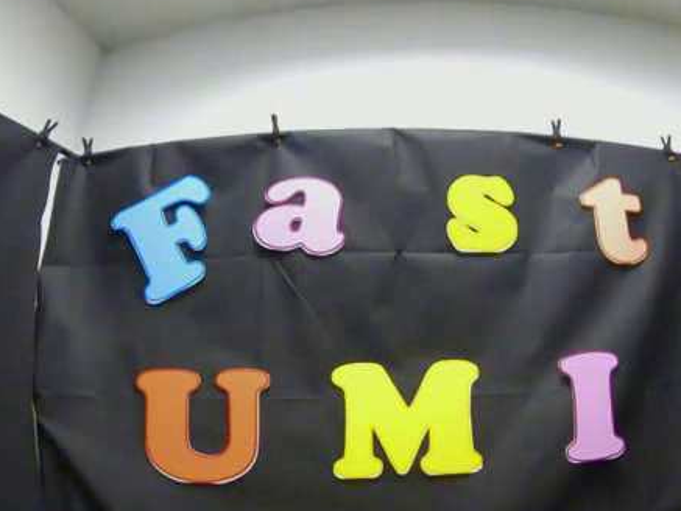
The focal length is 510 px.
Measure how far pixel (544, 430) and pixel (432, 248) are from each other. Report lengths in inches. 21.3 inches
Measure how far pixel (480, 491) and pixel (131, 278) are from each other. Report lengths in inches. 39.5 inches
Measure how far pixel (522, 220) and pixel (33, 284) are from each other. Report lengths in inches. 48.7 inches
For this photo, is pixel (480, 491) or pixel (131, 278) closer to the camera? Pixel (480, 491)
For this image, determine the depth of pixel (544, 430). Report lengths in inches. 38.0 inches
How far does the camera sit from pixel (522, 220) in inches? 46.9 inches
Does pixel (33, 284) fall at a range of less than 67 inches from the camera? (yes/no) Yes
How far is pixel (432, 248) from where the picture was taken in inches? 45.6 inches
